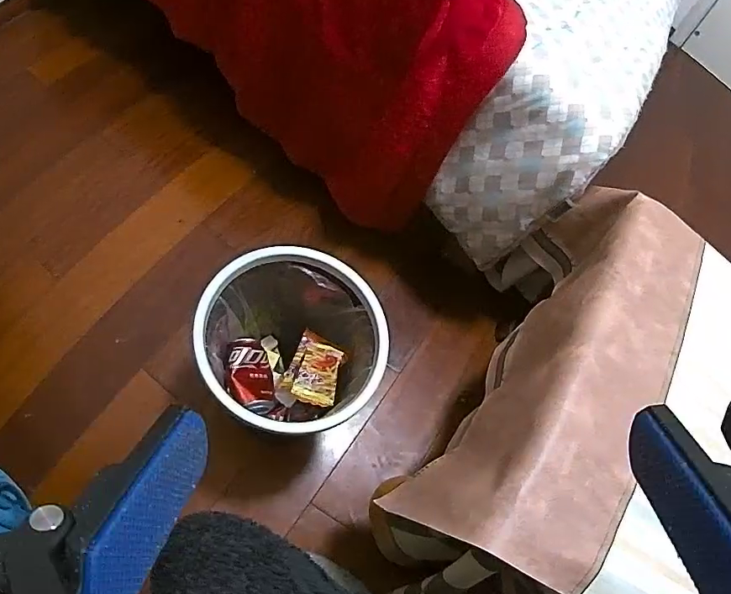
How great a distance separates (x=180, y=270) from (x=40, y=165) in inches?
17.43

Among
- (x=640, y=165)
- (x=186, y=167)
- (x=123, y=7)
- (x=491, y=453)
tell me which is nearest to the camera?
(x=491, y=453)

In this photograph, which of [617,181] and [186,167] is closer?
[186,167]

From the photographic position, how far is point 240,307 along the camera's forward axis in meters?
0.741

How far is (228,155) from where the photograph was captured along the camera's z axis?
1.101 m

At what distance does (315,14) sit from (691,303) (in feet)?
2.453

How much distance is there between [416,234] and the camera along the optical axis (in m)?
1.120

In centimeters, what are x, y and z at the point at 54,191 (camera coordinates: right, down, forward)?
(-67.7, -21.1, 95.0)

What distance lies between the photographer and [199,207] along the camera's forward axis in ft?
3.355

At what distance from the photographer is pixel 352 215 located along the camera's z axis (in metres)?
1.008

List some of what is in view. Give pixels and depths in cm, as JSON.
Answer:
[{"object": "bed", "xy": [562, 91], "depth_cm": 68.9}, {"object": "red soda can", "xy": [250, 368], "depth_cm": 77.6}, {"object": "white round trash bin", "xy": [373, 360], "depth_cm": 68.1}, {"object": "yellow-red snack wrapper", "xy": [314, 370], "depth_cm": 76.7}, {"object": "brown cloth", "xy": [604, 360], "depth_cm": 54.4}]

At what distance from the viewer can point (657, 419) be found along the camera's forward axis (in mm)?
95

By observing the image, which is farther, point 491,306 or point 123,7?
point 123,7

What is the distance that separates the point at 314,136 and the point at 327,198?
188mm

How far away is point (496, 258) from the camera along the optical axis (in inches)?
34.93

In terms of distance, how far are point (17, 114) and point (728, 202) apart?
2308mm

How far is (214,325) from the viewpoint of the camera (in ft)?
2.227

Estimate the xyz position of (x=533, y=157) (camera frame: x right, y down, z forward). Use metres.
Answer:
(0.255, -0.212, 0.736)
